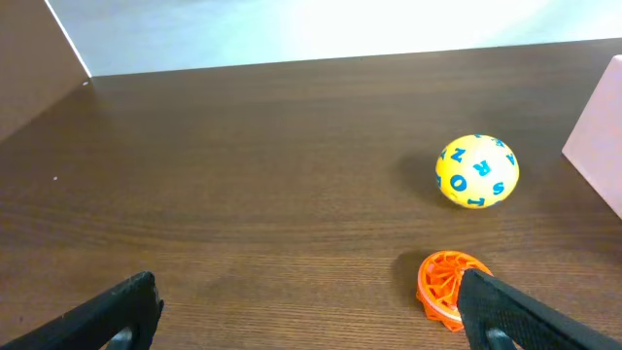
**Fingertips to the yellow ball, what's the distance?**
21.1 centimeters.

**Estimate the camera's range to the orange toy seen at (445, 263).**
22.7 centimeters.

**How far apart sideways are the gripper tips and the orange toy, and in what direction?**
9.6 centimeters to the right.

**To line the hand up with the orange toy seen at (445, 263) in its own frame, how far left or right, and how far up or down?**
9.6 centimeters to the right / 8.5 centimeters down.

